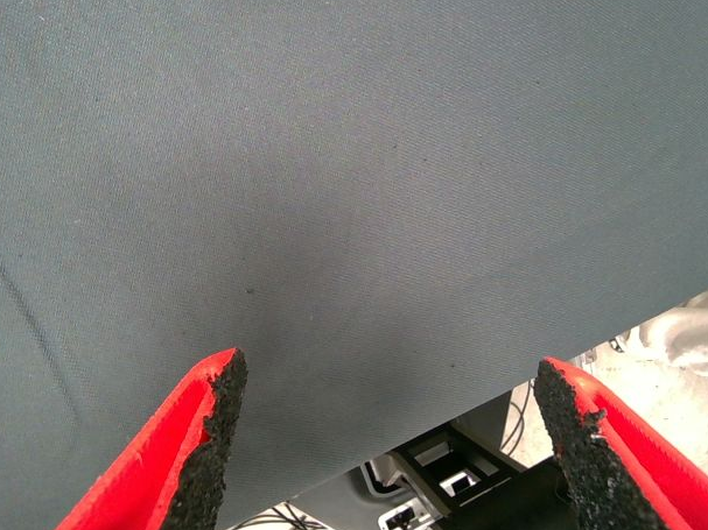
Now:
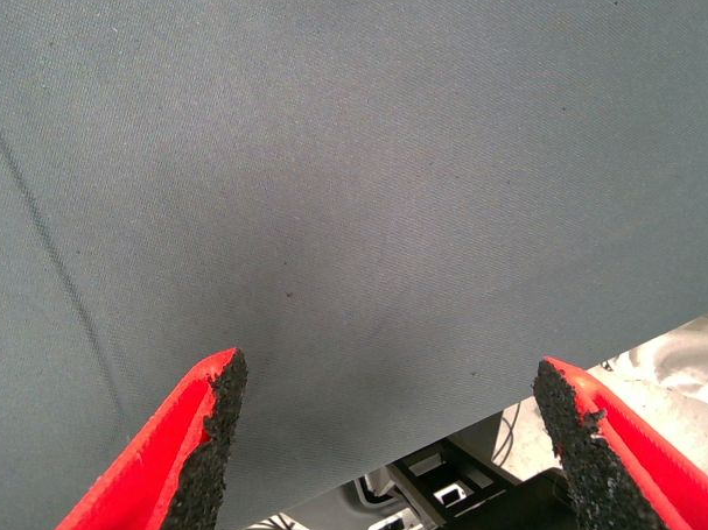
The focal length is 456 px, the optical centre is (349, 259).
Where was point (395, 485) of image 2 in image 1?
[402, 475]
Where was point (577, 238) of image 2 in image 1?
[559, 218]
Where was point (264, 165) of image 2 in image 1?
[214, 156]
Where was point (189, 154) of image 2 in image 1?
[132, 148]
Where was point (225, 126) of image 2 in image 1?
[169, 116]
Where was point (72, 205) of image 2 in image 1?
[11, 207]
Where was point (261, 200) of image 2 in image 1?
[214, 193]
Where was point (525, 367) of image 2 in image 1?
[509, 357]
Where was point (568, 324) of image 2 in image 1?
[553, 310]
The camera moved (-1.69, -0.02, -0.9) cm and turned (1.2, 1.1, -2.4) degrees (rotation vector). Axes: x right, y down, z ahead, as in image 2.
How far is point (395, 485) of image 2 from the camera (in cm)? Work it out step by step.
In image 1: (402, 475)
Lens distortion: small
Corrected for the turn = (402, 475) rotated by (-1.2, -1.1, 2.4) degrees = (384, 488)
Disparity in x = 384 - 395 = -11 px
Pixels from centre = 384 - 349 = 35 px
Depth = (focal length · move right - pixels from centre · move ahead) / disparity = (456 · (-1.69) - 35 · (-0.9)) / (-11) = (-770.64 - (-31.5)) / (-11) = -739.14 / (-11) = 67.2 cm
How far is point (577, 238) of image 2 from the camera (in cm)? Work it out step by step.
In image 1: (559, 218)
Lens distortion: small
Corrected for the turn = (559, 218) rotated by (-1.2, -1.1, 2.4) degrees = (549, 236)
Disparity in x = 549 - 577 = -28 px
Pixels from centre = 549 - 349 = 200 px
Depth = (focal length · move right - pixels from centre · move ahead) / disparity = (456 · (-1.69) - 200 · (-0.9)) / (-28) = (-770.64 - (-180)) / (-28) = -590.64 / (-28) = 21.1 cm
